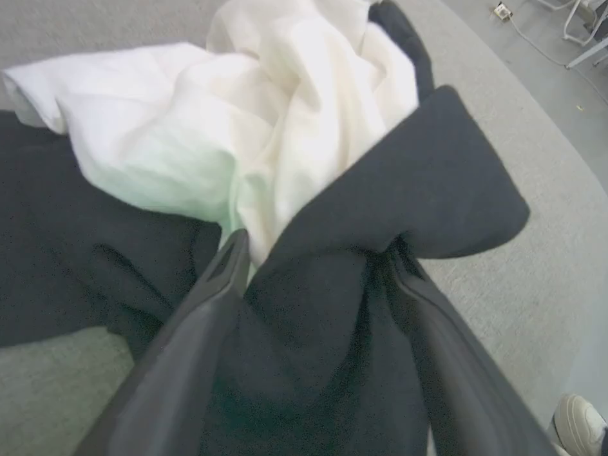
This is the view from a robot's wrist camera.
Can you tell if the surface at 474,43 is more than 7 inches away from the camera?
yep
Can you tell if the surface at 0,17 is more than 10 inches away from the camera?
nope
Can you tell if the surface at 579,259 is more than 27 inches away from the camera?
nope
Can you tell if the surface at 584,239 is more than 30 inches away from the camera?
nope
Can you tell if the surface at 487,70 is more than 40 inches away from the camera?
nope
